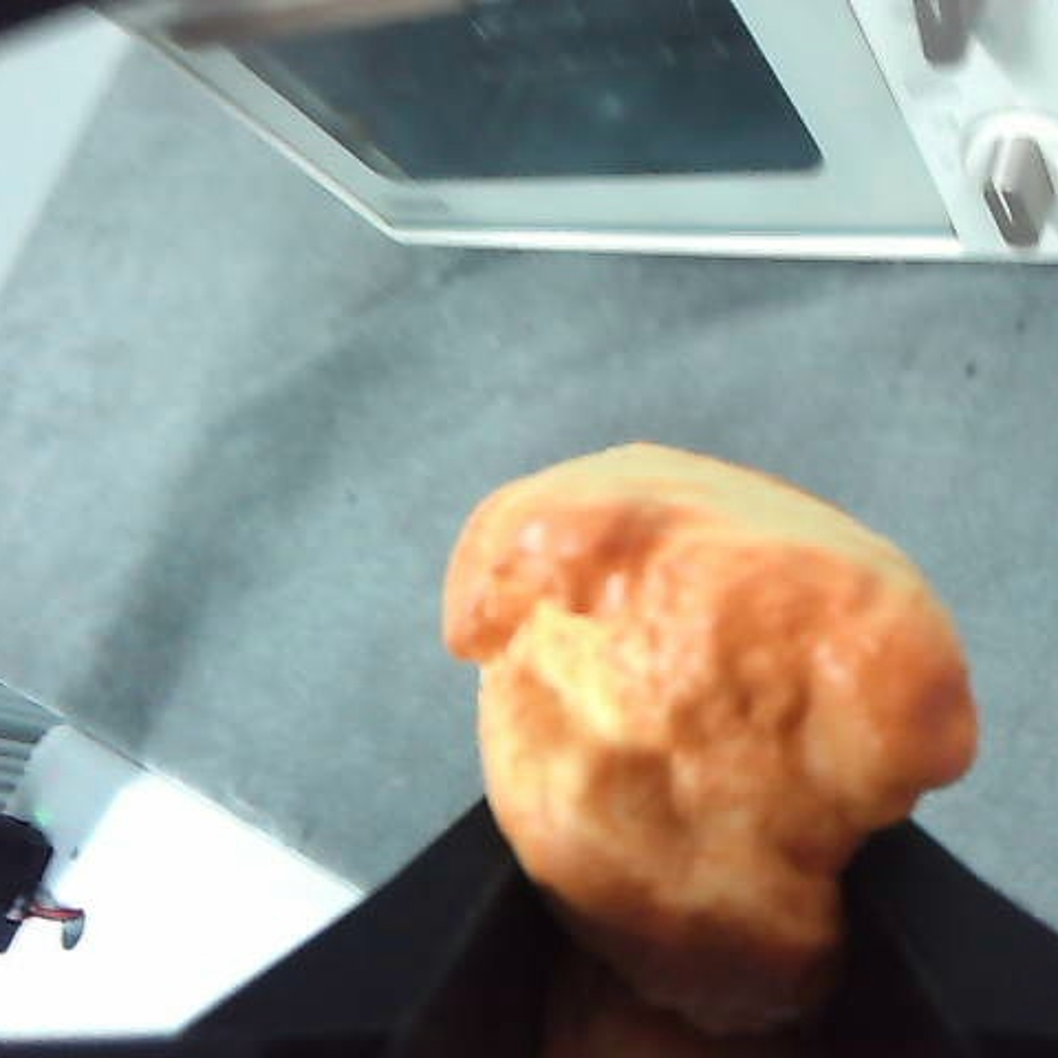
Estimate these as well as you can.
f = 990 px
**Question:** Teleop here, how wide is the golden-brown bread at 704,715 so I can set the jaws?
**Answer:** 4.4 centimeters.

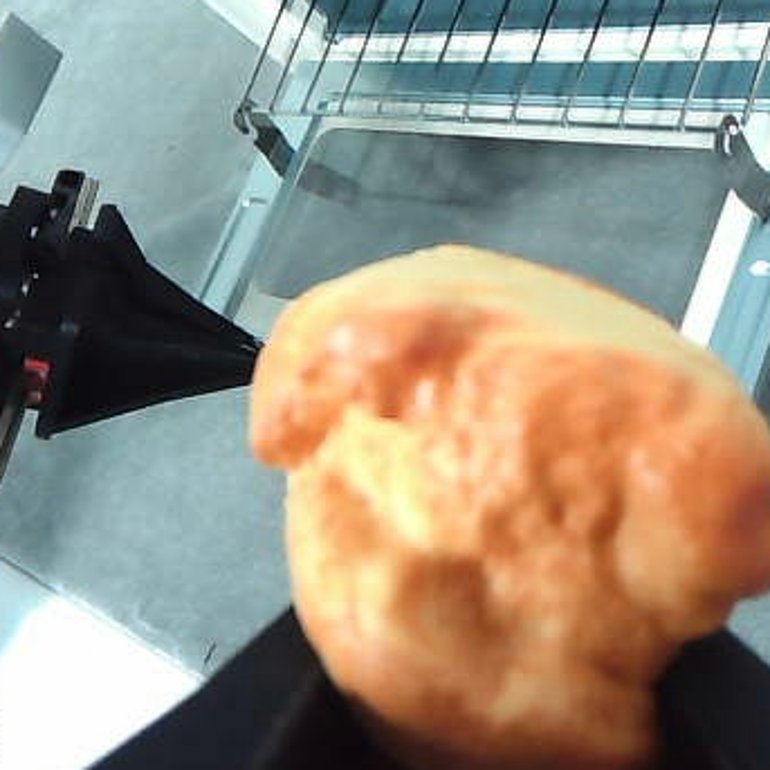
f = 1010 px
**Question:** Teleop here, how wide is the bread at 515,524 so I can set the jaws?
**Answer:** 4.3 centimeters.

